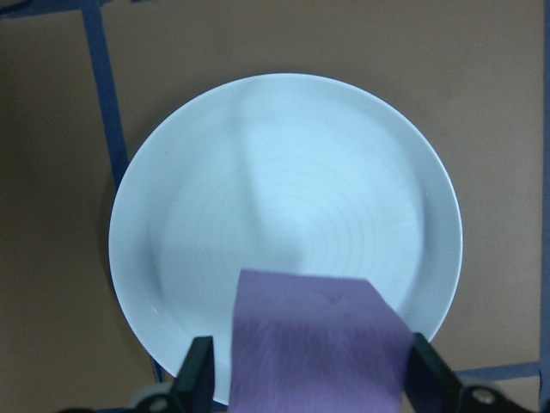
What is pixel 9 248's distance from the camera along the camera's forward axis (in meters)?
0.238

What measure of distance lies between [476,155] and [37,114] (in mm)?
256

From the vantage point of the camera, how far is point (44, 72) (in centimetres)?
21.9

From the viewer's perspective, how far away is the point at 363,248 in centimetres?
23.7

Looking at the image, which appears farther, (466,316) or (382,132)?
(466,316)

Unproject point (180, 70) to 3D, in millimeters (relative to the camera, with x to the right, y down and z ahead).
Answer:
(-54, -75, 221)

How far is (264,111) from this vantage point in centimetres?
21.9

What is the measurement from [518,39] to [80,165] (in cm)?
26.3

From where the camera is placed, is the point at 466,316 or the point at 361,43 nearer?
the point at 361,43

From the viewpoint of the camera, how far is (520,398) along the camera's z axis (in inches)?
10.71

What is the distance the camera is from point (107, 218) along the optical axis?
235 millimetres

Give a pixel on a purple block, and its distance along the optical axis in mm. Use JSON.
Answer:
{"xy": [318, 336], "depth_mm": 138}

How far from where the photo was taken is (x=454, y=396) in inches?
4.76

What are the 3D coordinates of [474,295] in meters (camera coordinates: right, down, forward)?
(0.127, 0.058, 0.257)

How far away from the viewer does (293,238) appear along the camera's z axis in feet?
0.775

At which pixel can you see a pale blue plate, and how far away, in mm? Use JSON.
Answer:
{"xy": [283, 172], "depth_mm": 226}

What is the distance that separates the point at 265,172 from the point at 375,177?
0.062 metres

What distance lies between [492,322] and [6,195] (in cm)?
31.3
